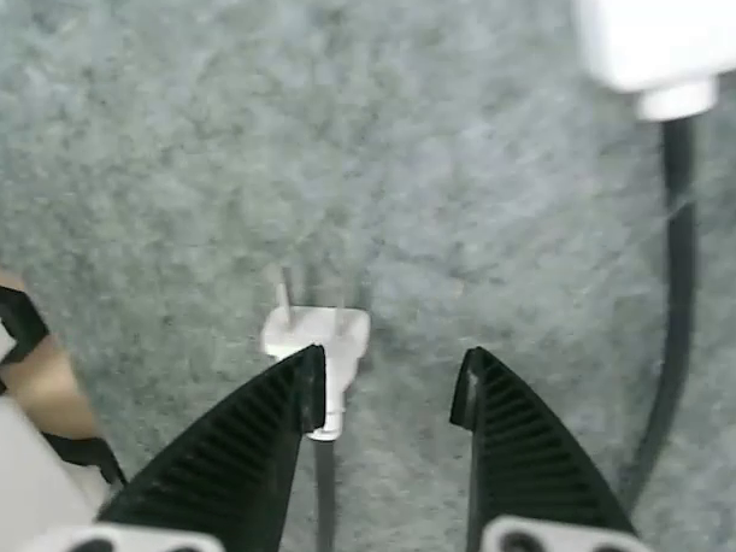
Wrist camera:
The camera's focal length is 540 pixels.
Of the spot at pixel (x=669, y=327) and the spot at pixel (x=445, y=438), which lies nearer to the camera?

spot at pixel (x=669, y=327)

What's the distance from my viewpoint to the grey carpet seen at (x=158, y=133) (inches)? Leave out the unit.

4.8

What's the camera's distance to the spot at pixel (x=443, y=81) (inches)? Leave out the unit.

4.4

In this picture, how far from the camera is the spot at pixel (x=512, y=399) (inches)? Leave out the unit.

4.3

